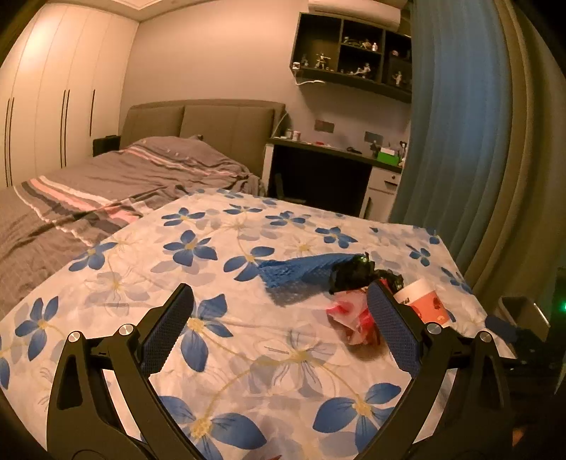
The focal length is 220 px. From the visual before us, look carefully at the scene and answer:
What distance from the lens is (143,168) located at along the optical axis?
1312 millimetres

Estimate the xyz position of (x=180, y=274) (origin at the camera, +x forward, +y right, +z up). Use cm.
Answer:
(29.1, -14.9, -7.3)

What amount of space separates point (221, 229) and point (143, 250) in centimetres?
17.1

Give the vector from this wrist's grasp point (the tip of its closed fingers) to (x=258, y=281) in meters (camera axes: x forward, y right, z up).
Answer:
(0.181, -0.032, -0.048)

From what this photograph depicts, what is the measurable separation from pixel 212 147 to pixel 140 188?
92.0 cm

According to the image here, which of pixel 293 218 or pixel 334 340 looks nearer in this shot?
pixel 334 340

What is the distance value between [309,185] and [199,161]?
0.87 m

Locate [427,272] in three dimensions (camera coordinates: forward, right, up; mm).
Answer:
(397, 332, -106)

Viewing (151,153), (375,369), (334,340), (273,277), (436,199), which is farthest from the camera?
(151,153)

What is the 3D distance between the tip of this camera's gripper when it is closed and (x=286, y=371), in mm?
125

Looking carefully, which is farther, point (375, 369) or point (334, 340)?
point (334, 340)

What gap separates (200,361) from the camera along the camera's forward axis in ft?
0.57

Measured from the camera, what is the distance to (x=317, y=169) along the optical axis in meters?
1.60

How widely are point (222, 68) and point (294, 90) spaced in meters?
0.77

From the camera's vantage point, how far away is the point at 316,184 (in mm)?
1648

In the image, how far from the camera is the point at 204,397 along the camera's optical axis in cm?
13.9

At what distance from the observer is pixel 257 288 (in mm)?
298

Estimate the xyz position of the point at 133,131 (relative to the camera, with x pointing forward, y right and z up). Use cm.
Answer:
(178.5, -160.0, 103.3)

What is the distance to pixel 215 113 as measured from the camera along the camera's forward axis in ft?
5.47

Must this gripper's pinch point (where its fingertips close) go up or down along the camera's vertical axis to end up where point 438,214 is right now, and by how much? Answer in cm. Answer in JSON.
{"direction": "up", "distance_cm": 8.2}

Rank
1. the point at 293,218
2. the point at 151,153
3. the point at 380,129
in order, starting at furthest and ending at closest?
the point at 380,129 → the point at 151,153 → the point at 293,218

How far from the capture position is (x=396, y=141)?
1688 millimetres

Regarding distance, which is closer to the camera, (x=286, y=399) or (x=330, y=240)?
(x=286, y=399)

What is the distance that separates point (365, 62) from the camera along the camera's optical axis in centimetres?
130.6

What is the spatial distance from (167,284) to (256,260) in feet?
0.51

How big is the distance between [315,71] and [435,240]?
1.53 meters

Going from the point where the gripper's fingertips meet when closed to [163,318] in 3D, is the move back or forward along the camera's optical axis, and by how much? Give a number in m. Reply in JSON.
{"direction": "back", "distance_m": 0.054}
